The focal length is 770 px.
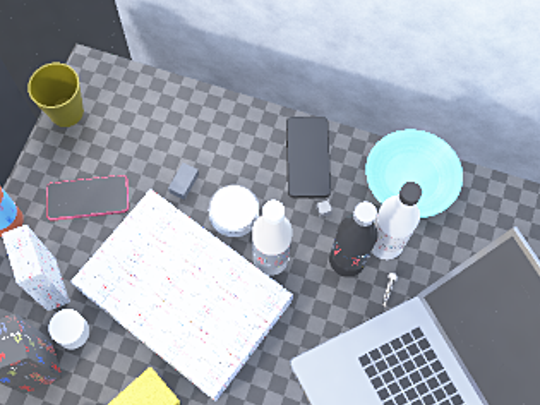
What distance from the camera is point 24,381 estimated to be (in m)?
1.132

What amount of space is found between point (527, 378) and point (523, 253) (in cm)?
18.4

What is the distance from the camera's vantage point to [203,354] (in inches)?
46.25

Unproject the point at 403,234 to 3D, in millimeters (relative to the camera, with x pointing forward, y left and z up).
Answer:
(1167, -199, -47)

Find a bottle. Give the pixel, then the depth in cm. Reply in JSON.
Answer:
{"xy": [354, 241], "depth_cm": 113.1}

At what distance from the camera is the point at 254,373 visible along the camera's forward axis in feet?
4.001

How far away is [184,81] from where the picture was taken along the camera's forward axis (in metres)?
1.404

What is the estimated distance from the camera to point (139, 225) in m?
1.246

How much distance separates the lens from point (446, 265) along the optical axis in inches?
50.75

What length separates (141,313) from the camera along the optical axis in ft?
3.920

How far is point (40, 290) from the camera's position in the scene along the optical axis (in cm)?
114.6

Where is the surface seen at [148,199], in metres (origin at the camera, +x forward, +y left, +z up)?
(1.262, 0.203, 0.004)
